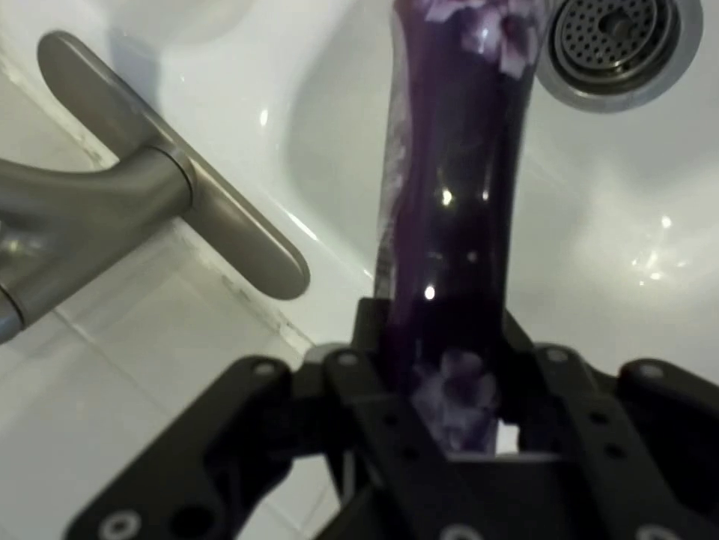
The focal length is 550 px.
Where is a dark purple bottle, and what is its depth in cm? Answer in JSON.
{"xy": [466, 42], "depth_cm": 13.1}
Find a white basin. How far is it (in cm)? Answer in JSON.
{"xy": [659, 257], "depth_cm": 48.4}
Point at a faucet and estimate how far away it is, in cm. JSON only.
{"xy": [76, 218], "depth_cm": 33.1}
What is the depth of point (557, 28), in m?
0.43
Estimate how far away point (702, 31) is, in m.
0.39
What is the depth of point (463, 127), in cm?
13.5
